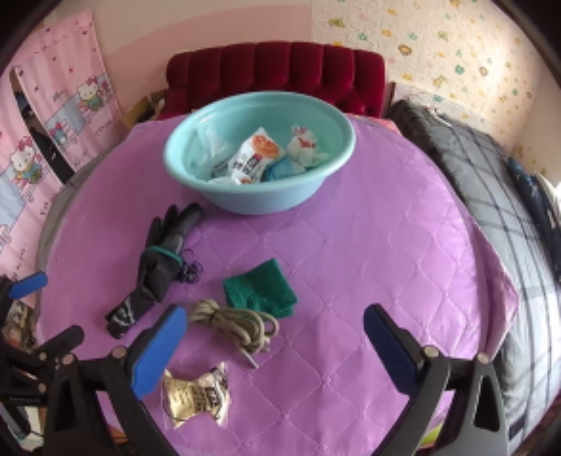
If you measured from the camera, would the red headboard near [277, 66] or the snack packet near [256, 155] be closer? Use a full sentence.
Of the red headboard near [277, 66] and the snack packet near [256, 155], the camera is closer to the snack packet.
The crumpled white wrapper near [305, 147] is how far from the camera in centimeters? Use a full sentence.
From the lens, the crumpled white wrapper near [305, 147] is about 30.4 centimetres away.
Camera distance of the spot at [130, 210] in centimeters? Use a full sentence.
Measured from the camera, the spot at [130, 210] is 31.4 centimetres away.
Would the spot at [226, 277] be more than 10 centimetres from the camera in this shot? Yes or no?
yes
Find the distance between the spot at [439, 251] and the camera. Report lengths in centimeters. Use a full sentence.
Along the camera's viewing axis, the spot at [439, 251] is 24.7 centimetres out.
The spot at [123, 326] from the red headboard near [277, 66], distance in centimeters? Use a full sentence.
The actual distance between the spot at [123, 326] and the red headboard near [277, 66] is close to 121.2 centimetres.
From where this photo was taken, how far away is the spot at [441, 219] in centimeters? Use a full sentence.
Along the camera's viewing axis, the spot at [441, 219] is 27.5 centimetres out.
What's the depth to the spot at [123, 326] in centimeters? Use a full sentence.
The z-distance from the camera to the spot at [123, 326] is 20.3 centimetres.
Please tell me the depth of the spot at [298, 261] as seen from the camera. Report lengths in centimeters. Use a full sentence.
From where the picture was taken, the spot at [298, 261] is about 26.1 centimetres away.
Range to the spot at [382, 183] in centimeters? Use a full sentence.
The image puts the spot at [382, 183] at a depth of 31.8 centimetres.
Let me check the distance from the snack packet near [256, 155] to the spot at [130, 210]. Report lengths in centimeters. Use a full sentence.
Measured in 3D, the distance from the snack packet near [256, 155] to the spot at [130, 210] is 23.9 centimetres.
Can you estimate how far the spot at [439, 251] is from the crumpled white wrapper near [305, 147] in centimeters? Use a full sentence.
The crumpled white wrapper near [305, 147] and the spot at [439, 251] are 25.5 centimetres apart.
